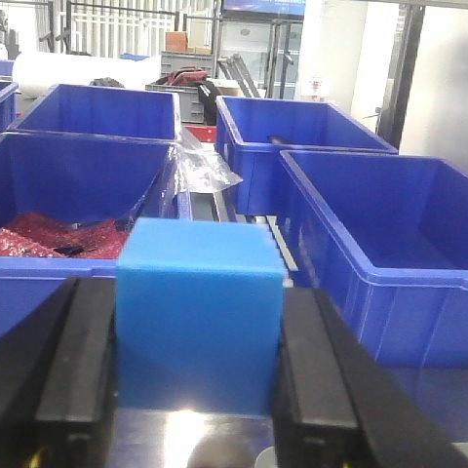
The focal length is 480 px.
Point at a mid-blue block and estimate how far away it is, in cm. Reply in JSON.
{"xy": [198, 312], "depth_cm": 9.5}
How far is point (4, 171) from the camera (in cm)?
88.8
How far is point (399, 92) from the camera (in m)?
1.257
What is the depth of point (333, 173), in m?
0.977
